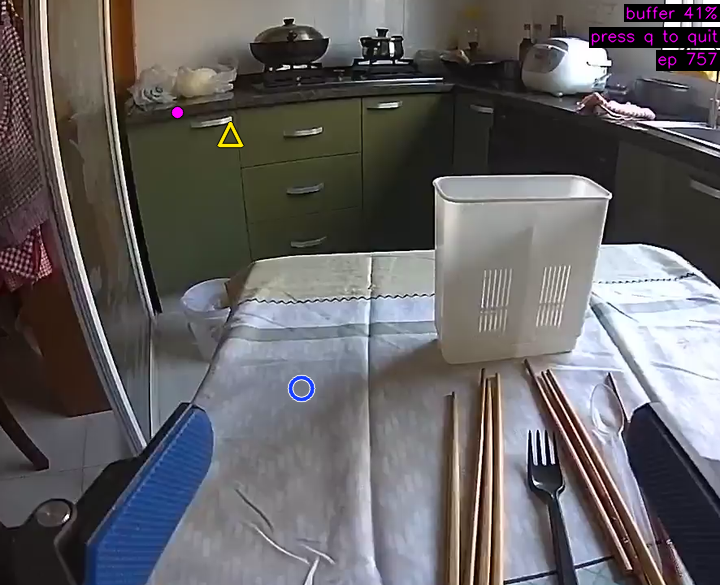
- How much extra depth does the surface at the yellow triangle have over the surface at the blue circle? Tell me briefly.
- My estimate is 124 cm.
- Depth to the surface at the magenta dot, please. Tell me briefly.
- 156 cm or so.
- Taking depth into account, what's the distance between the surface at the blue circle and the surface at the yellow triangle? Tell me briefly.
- They're about 145 cm apart.
